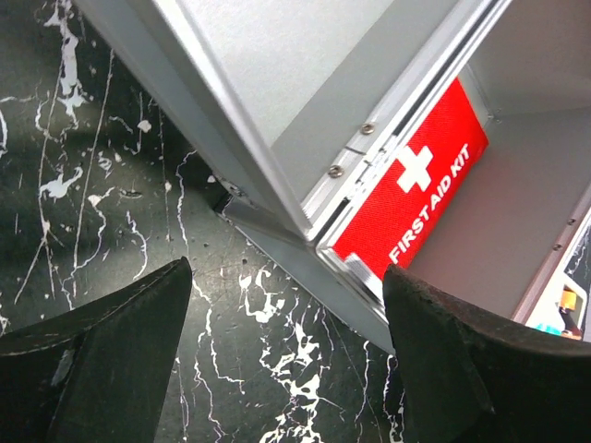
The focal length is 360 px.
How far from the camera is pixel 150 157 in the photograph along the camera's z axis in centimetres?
20.7

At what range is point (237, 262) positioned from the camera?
9.59 inches

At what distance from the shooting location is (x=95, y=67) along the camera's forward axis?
0.187 metres

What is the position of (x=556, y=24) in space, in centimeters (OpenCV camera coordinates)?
(18.5, -13.8, 24.7)

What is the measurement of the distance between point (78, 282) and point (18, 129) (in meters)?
0.084

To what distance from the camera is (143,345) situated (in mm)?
103

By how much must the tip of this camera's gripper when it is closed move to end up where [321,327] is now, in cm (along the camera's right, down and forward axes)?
(2.8, 6.3, 13.9)

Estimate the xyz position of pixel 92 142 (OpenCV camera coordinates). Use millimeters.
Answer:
(-104, -43, 191)

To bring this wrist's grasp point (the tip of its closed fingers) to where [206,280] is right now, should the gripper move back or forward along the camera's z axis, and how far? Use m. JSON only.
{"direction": "forward", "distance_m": 0.085}

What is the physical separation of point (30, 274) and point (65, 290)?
0.019m

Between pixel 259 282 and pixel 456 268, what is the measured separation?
0.144 meters

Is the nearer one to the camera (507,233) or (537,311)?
(537,311)

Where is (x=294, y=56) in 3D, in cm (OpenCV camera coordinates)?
(0.3, -10.0, 21.6)

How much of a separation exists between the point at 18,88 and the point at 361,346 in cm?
29.4

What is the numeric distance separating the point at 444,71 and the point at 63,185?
0.190 meters

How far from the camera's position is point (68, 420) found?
0.070 metres

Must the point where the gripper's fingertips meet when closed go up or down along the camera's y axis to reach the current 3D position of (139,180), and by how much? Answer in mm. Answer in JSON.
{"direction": "up", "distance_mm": 44}

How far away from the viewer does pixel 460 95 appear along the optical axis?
0.272 m

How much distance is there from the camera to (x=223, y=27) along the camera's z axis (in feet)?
0.645

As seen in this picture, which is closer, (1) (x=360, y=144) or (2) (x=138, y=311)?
(2) (x=138, y=311)

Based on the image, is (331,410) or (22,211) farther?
(331,410)

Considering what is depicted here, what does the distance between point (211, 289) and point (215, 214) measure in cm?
4.9

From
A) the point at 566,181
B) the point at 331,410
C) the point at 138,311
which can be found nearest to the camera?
the point at 138,311

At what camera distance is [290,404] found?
28.5 centimetres

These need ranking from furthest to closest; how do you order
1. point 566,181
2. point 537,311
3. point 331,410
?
point 331,410 > point 566,181 > point 537,311

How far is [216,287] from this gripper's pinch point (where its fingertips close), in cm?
10.3

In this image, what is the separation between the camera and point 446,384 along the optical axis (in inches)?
3.45
